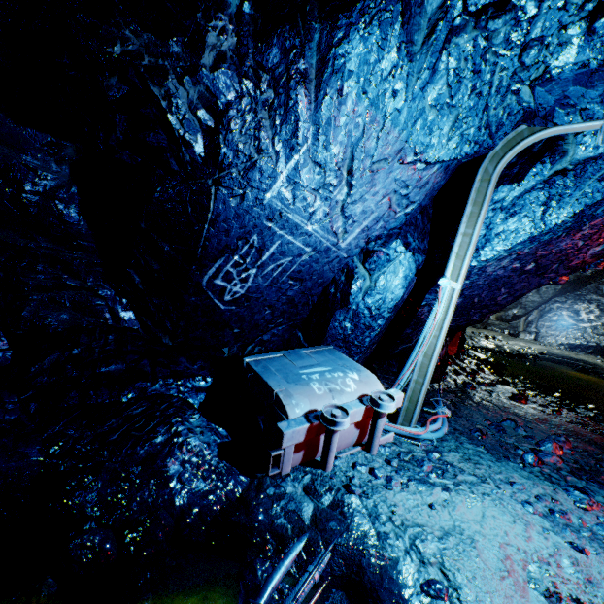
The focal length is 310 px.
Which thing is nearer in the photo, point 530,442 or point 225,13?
point 225,13

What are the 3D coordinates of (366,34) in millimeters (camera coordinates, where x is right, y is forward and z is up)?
(465, 2257, 1922)

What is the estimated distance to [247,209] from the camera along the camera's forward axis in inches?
115

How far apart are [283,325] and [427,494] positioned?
8.52 ft

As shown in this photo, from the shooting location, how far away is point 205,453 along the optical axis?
2.67m

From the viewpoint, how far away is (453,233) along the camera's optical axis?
3.98 meters

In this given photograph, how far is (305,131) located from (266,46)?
0.63 m

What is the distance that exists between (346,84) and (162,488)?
3402 millimetres

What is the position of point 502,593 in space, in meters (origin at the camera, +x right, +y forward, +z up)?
(1.32, 2.03, -1.92)

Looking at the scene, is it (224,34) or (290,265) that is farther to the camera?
(290,265)

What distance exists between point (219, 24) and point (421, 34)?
154 centimetres

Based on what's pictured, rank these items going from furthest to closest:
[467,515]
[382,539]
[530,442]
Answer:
[530,442] → [467,515] → [382,539]

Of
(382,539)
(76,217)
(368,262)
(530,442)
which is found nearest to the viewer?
(382,539)

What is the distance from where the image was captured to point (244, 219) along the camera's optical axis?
9.85 ft

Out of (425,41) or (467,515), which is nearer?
(425,41)

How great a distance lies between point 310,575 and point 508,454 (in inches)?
123

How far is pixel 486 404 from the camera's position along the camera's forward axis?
18.4 ft

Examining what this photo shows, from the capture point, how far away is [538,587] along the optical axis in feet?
7.00

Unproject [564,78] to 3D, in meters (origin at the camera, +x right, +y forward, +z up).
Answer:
(2.22, 2.66, 1.89)

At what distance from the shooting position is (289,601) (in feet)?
5.92

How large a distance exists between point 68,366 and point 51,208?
1.53m

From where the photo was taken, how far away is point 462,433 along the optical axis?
418cm

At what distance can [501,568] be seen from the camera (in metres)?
2.21
